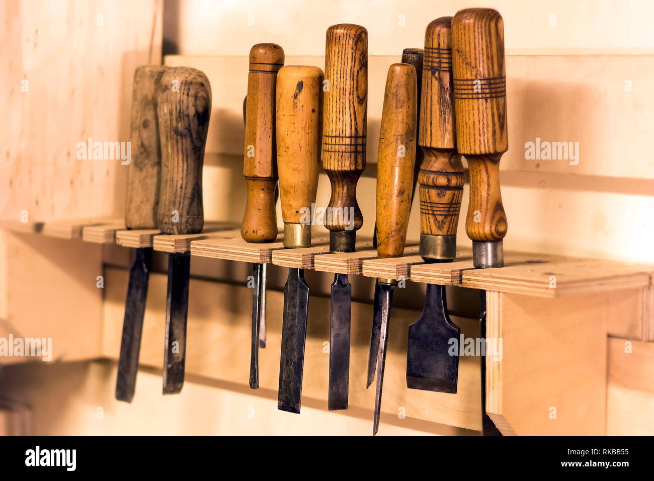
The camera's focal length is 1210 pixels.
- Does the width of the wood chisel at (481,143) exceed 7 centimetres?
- nope
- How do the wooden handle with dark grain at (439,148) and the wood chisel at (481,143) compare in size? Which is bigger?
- the wood chisel
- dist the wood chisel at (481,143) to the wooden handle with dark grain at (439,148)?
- 3.2 centimetres
